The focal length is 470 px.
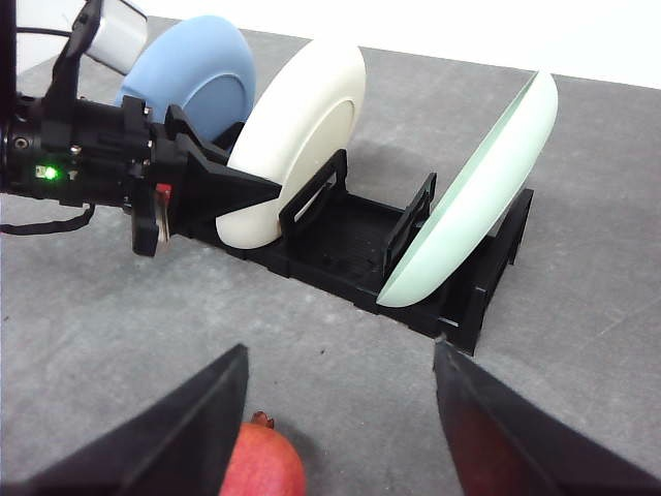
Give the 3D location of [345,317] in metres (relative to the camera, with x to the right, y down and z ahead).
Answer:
(0.005, 0.061, 0.400)

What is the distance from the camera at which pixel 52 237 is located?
50.1 cm

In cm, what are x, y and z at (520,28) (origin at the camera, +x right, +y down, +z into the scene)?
(24.7, -29.8, 64.2)

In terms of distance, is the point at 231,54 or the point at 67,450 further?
the point at 231,54

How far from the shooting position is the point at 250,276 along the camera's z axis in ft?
1.447

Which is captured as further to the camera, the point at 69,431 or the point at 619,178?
the point at 619,178

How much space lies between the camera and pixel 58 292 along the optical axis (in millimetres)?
444

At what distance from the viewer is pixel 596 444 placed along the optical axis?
0.077 meters

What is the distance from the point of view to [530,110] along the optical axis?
0.857ft

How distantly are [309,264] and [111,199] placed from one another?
167mm

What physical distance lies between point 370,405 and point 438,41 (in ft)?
1.902

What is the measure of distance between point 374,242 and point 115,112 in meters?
0.246

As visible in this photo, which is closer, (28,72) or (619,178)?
(619,178)

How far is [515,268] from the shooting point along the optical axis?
42.2cm

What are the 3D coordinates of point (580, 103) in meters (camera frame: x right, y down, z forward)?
(0.306, -0.181, 0.595)

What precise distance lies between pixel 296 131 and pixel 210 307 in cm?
18.4

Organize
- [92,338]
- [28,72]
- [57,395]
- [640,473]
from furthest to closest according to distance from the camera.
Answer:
[28,72], [92,338], [57,395], [640,473]

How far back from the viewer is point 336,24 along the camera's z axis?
0.780 meters

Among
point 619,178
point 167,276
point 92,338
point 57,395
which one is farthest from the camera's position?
point 619,178

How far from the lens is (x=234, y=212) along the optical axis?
347 mm

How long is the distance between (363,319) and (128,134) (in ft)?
0.743

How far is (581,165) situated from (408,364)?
31.4cm

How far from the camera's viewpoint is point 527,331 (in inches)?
14.78
